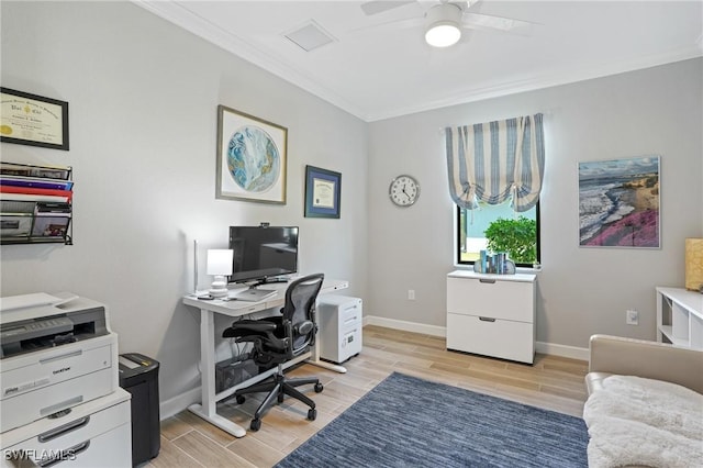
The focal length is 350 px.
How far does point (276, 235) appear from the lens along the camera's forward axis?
9.45ft

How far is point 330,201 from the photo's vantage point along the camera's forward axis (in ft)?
12.5

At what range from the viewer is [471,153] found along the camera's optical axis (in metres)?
3.75

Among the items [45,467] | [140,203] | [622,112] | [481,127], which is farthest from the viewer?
[481,127]

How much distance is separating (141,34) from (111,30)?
173 millimetres

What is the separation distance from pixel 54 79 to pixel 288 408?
2.39m

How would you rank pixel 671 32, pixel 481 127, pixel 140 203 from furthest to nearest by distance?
pixel 481 127, pixel 671 32, pixel 140 203

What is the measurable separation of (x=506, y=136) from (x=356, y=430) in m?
3.05

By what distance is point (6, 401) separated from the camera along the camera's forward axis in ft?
4.33

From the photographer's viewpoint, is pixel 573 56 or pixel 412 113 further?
pixel 412 113

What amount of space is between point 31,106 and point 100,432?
1.60 meters

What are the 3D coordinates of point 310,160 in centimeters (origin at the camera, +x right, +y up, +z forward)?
(-42, 75, 355)

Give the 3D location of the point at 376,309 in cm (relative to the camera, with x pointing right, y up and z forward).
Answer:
(32, -97, 446)

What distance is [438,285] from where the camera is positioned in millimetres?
4004

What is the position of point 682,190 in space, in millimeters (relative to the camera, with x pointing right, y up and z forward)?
(2739, 359, 2865)

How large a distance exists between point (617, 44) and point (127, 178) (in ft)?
12.2

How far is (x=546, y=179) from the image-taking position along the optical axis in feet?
11.2

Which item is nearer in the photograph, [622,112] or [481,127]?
[622,112]

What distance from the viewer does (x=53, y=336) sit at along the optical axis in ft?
4.91

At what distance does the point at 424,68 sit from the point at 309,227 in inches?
73.5

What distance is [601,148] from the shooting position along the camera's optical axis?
3.16 metres

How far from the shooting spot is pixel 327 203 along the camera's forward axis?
12.4 ft

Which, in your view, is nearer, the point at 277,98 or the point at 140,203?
the point at 140,203
